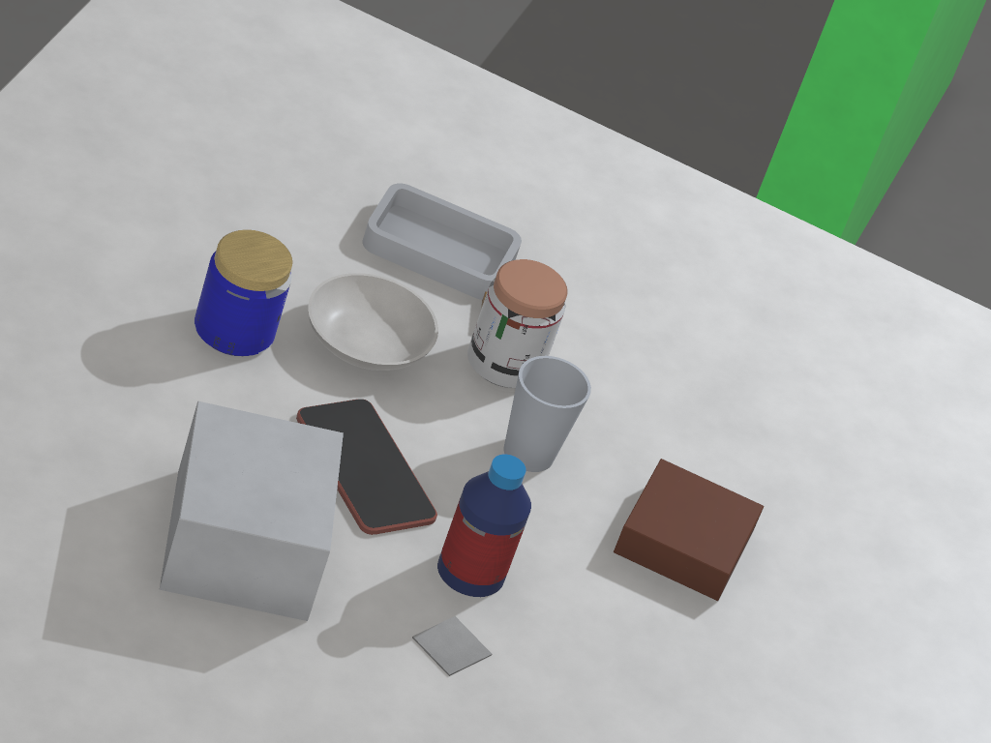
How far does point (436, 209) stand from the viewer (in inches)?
137.57

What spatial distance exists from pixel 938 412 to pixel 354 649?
71.9cm

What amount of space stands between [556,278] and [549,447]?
0.551ft

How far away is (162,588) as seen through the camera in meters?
3.054

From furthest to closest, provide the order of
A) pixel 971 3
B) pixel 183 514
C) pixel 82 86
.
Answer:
pixel 971 3 > pixel 82 86 > pixel 183 514

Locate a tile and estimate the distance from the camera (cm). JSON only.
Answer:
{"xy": [452, 645], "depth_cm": 309.3}

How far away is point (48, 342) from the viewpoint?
3.243 meters

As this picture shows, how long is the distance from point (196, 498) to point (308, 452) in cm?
12.2

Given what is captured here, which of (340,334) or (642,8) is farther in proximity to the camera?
(642,8)

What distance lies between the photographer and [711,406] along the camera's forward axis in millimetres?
3411

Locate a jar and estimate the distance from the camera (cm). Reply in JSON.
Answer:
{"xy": [244, 293], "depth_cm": 323.8}

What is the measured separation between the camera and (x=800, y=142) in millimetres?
4819

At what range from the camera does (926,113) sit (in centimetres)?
539.0

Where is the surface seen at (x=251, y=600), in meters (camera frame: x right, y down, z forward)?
(-0.206, 0.193, 3.059)

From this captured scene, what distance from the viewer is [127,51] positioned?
357.8 cm

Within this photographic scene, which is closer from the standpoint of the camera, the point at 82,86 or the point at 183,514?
the point at 183,514

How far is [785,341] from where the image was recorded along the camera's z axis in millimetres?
3511

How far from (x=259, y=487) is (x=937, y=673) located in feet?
2.098

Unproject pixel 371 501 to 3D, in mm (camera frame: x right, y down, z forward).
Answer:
(-109, 114, 3188)
